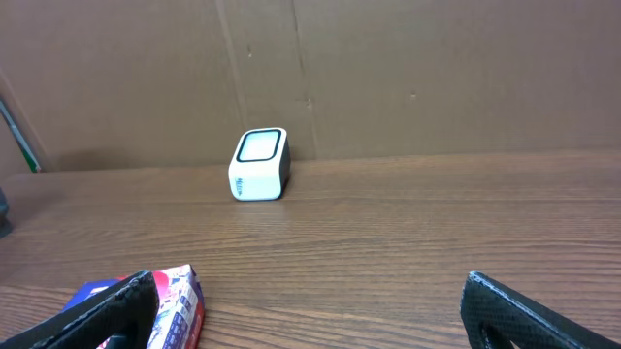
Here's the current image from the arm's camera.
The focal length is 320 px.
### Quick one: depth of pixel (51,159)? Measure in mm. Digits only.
865

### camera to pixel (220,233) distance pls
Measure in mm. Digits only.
464

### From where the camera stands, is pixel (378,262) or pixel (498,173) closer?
pixel (378,262)

